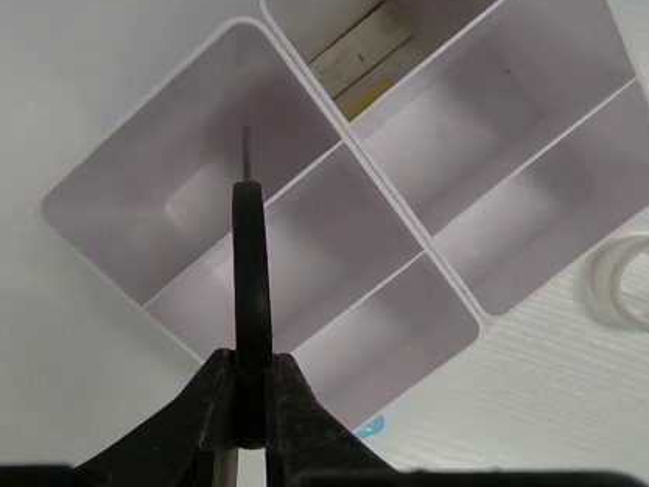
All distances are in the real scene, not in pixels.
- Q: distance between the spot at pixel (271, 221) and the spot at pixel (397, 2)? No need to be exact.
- 5 inches.
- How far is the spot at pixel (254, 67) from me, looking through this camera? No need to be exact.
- 8 inches.
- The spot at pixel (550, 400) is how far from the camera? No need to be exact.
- 13 inches.
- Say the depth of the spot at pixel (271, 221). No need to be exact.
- 13 inches.
